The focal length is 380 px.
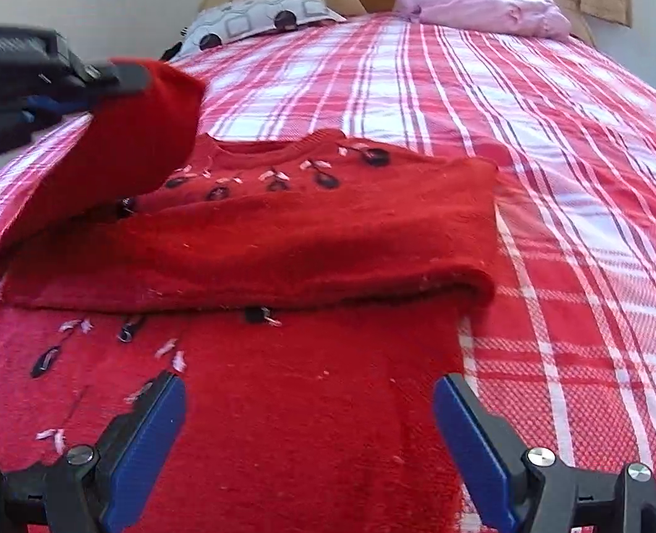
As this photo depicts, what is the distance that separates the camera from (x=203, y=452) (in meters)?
0.14

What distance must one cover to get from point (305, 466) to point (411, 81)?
1.797 feet

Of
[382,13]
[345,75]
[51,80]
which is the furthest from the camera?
[382,13]

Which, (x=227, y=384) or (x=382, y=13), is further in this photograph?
(x=382, y=13)

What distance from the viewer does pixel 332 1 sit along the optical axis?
4.534 feet

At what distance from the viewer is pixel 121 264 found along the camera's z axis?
231 mm

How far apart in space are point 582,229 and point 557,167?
3.81 inches

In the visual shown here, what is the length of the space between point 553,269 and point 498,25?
111.4 cm

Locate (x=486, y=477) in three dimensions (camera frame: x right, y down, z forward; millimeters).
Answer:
(37, 47, 71)

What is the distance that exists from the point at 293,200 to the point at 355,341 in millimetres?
137

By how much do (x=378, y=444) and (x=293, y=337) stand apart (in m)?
0.07

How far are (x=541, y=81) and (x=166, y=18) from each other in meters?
1.87

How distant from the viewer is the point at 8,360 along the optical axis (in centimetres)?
18.8

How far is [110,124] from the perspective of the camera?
174mm

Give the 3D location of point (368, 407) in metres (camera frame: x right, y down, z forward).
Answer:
(0.017, 0.056, 0.145)

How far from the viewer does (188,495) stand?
0.12 metres

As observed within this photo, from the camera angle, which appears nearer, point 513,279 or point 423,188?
point 513,279

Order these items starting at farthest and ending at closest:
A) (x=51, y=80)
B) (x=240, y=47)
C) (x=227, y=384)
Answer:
(x=240, y=47) > (x=227, y=384) > (x=51, y=80)

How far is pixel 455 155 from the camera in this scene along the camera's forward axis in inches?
12.75

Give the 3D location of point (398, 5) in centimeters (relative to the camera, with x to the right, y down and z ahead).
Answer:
(29.6, -104.6, 124.7)

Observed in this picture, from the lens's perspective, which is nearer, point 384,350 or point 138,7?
point 384,350

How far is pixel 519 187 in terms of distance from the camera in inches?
11.03

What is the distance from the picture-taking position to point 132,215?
11.25 inches
